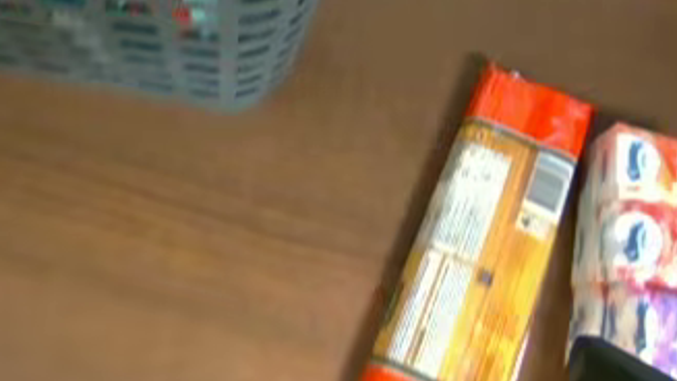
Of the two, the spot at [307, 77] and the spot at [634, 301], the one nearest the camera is the spot at [634, 301].
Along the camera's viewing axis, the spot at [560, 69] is twenty-two inches out.
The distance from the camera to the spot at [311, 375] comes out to eighteen inches.
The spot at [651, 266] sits eighteen inches from the camera.
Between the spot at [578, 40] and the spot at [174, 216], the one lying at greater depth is the spot at [578, 40].
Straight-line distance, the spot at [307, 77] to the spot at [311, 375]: nine inches.
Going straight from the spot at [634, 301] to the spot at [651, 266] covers one inch.
